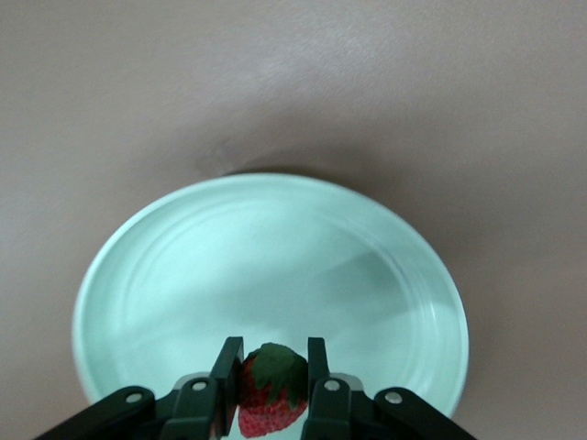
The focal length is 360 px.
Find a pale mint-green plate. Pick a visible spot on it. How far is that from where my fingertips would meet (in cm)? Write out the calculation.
Where the fingertips would meet: at (274, 358), depth ≈ 16.4 cm
Pale mint-green plate: at (282, 258), depth ≈ 18.3 cm
Ahead = object depth − fingertip depth = 18.3 − 16.4 = 1.9 cm
Right of the fingertips ≈ 0.3 cm
Down from the fingertips ≈ -4.4 cm
Total distance = √(ahead² + right² + down²) = √(1.9² + 0.3² + (-4.4)²) = 4.8 cm
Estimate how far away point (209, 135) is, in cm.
17.0
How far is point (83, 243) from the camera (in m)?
0.190
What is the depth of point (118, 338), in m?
0.192
